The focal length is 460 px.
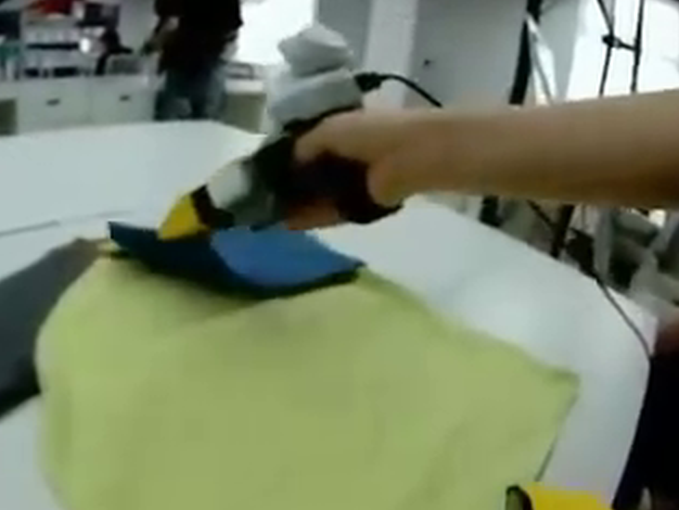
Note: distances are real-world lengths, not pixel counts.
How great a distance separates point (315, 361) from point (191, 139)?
778mm

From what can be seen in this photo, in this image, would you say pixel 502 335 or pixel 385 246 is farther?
pixel 385 246

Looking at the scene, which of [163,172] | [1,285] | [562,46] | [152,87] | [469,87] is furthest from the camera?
[469,87]

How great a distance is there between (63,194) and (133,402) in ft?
1.383

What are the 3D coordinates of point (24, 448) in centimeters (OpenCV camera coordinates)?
(-16.3, 10.2, 18.6)

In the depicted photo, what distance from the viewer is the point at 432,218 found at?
0.729 metres

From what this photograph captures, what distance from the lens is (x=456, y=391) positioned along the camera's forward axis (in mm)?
322

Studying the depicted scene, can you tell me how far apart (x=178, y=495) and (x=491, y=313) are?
358 millimetres

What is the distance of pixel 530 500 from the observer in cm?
8.6

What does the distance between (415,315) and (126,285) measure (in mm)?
255

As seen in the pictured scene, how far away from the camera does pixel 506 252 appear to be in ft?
2.162

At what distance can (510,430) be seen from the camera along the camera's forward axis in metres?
0.293

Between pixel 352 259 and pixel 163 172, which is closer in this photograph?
pixel 352 259

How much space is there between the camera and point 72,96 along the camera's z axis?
2.031 metres

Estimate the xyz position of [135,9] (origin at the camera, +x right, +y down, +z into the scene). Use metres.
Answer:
(-2.484, -3.352, 5.068)

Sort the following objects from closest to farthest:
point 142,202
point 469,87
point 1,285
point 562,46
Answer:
point 1,285
point 142,202
point 562,46
point 469,87

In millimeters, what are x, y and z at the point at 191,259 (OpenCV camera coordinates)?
(-124, 3, 376)

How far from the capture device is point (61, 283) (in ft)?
1.087

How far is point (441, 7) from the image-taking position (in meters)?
4.808

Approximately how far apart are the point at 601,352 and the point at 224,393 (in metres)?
0.393

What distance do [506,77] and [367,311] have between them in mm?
4909

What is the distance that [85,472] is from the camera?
185mm

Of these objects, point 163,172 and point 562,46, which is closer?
point 163,172
